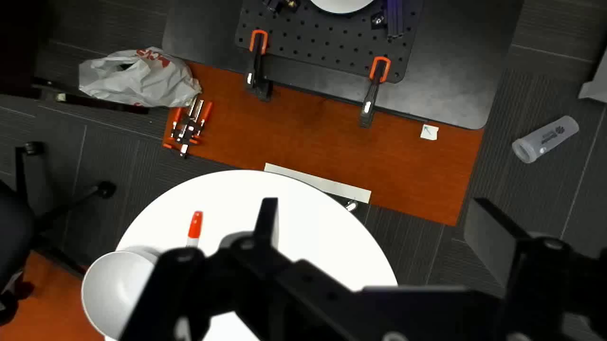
(1) How wide does the plastic bag measure in m? Round it. Reply in plain English.
Solution: The plastic bag measures 0.24 metres across.
(2) Which is the more faraway one, the plastic bag or the red marker? Reply in plain English.
Solution: Ranking the plastic bag and the red marker by depth, the farther comes out as the plastic bag.
(3) Tell me how far it is between the plastic bag @ (140,77) and the red marker @ (197,218). (Unit: m) Round it. Reply in plain English.
Solution: The actual distance between the plastic bag @ (140,77) and the red marker @ (197,218) is close to 0.99 metres.
